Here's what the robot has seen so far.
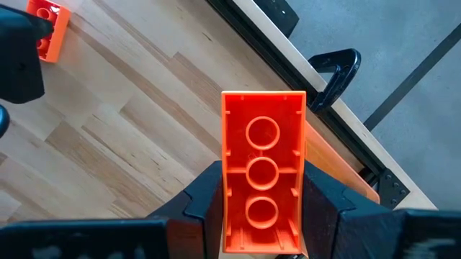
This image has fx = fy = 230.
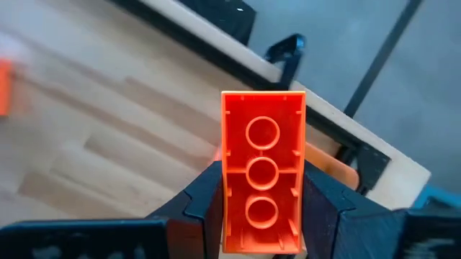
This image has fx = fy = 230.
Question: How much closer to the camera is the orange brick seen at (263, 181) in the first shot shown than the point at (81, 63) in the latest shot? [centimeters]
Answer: 20.5 centimeters

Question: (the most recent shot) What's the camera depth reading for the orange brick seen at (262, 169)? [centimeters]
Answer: 9.1 centimeters

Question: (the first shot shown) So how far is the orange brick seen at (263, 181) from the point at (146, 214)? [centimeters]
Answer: 30.9 centimeters

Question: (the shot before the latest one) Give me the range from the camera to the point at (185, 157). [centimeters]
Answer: 33.6 centimeters

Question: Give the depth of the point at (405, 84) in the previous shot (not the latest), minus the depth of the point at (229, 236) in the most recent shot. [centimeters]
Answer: 123.4 centimeters

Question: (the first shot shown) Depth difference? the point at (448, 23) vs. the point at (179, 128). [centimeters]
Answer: 97.6 centimeters

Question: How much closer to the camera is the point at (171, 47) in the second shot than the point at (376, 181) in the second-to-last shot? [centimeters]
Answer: 5.1 centimeters

